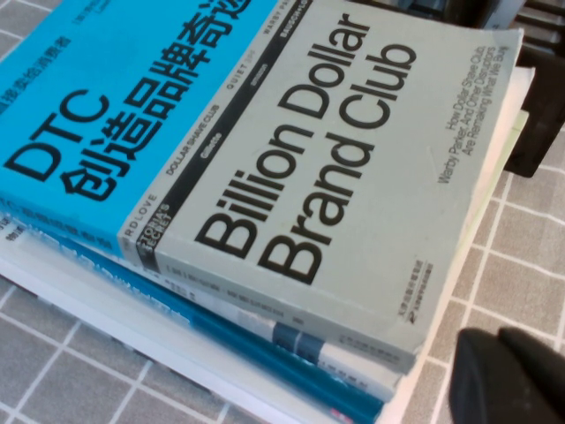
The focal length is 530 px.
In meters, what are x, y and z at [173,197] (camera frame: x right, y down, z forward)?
(-0.044, -0.011, 0.218)

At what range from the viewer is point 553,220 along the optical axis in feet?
1.087

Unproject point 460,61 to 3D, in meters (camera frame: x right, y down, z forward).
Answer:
(0.085, -0.077, 0.257)

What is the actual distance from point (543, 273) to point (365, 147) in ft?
0.505

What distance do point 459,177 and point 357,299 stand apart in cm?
7.0

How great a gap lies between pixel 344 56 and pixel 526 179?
0.163m

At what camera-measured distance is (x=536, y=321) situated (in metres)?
0.296

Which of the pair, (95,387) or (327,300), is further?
(95,387)

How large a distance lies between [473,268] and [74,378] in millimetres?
227

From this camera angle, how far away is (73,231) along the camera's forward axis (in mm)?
223

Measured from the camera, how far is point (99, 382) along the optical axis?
27.5cm

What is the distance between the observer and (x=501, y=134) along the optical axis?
10.11 inches

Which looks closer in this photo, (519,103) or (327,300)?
(327,300)

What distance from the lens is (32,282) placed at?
0.846 ft

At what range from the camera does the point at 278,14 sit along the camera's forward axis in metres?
0.279

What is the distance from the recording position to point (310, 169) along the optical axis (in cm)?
22.5

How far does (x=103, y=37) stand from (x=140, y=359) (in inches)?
6.53

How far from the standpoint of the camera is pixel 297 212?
213mm

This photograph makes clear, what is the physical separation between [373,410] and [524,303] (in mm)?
137

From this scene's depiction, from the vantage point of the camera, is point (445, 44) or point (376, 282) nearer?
point (376, 282)

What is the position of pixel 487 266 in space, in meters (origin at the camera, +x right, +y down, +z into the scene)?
(0.121, 0.025, 0.314)
